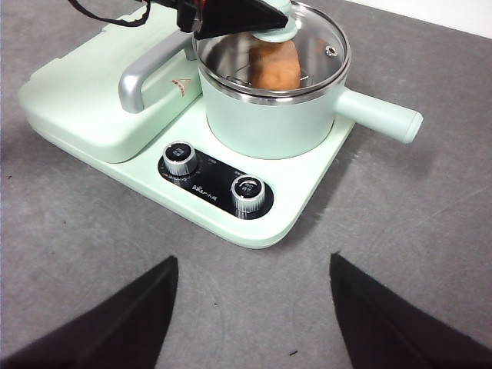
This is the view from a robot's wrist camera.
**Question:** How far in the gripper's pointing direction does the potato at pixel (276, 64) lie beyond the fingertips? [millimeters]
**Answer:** Around 264mm to go.

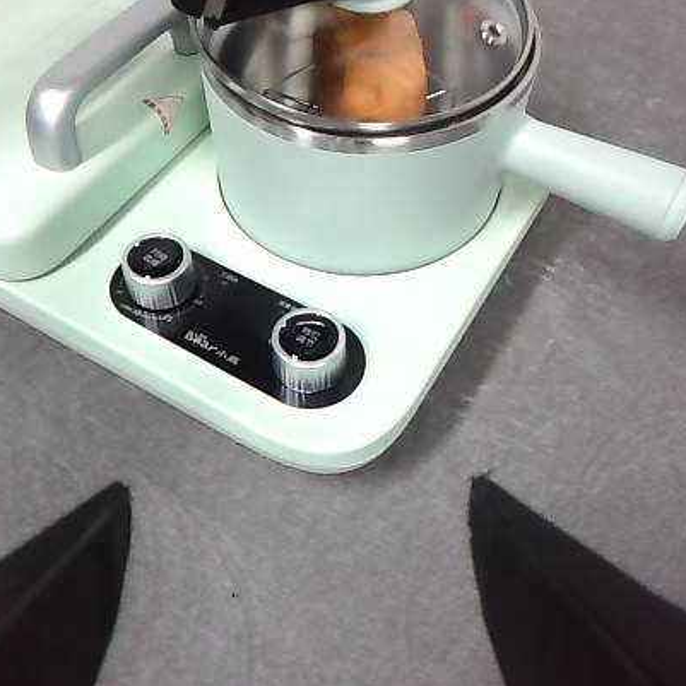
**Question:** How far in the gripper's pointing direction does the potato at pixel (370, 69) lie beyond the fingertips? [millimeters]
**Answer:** Around 262mm to go.

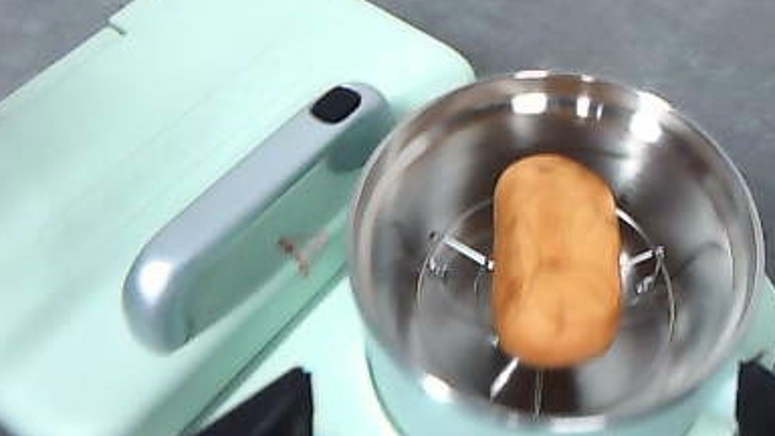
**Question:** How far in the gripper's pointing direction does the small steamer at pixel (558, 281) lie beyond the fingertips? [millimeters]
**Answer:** Around 191mm to go.

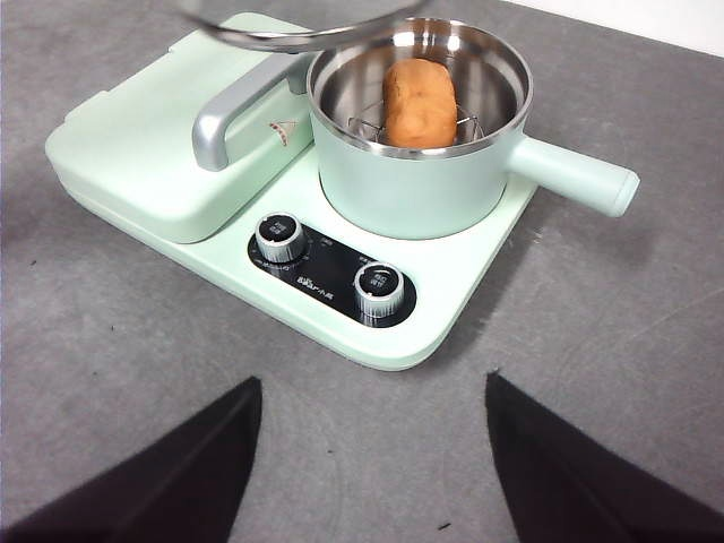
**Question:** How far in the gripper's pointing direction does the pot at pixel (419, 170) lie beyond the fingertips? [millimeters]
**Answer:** Around 221mm to go.

